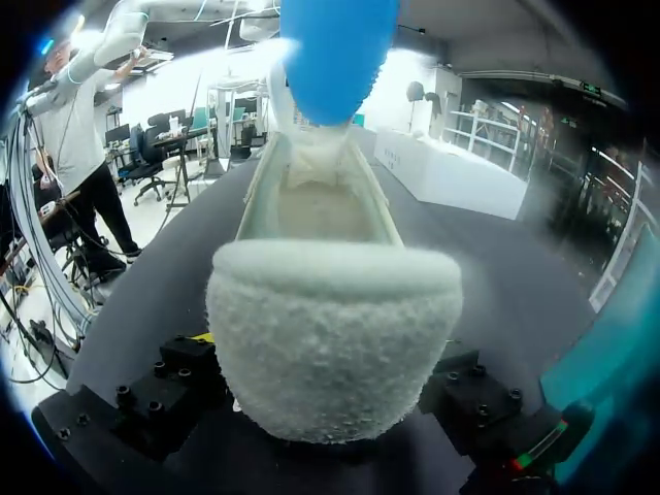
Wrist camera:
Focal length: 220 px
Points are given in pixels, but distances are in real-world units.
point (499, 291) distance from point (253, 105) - 4.27 m.
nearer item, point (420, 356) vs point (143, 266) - Point (420, 356).
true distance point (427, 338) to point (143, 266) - 0.25 m.
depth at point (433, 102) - 3.40 m.
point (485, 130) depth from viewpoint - 2.64 m.
